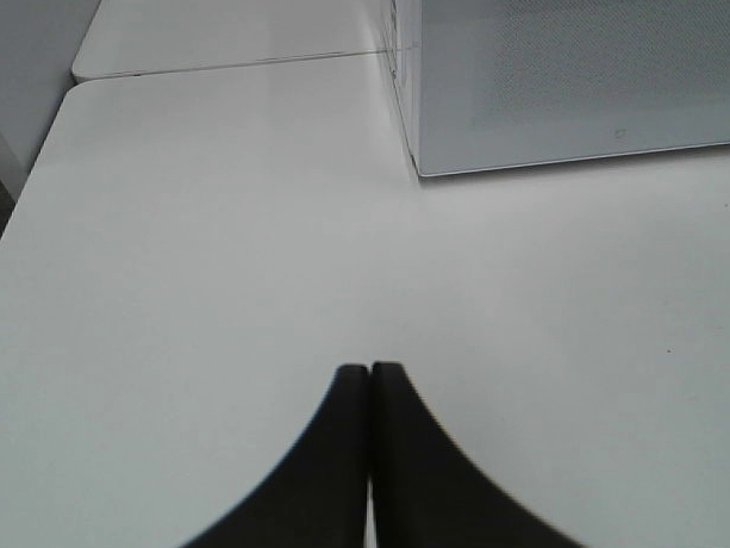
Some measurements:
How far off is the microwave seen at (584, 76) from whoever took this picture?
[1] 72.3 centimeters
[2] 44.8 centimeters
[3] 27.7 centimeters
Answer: [2]
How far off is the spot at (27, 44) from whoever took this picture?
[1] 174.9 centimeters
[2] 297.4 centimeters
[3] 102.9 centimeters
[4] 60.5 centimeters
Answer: [4]
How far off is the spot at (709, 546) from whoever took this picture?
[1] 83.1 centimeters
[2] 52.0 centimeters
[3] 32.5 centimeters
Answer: [3]
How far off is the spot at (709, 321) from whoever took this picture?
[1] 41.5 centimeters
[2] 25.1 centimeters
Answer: [1]
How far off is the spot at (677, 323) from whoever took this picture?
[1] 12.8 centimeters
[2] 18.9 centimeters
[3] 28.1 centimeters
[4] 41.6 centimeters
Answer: [4]
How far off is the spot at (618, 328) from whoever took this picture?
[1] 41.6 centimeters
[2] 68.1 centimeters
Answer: [1]
